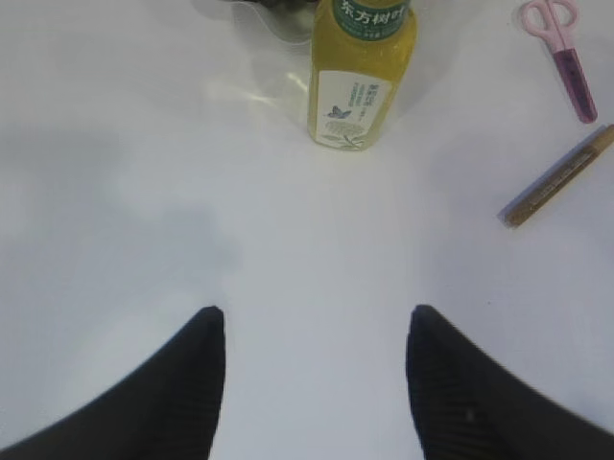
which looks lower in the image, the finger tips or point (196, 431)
Point (196, 431).
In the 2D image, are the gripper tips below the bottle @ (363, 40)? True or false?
True.
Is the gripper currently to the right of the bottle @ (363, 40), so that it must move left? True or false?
False.
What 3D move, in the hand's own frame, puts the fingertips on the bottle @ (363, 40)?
2.6 cm right / 6.9 cm up / 16.6 cm forward.
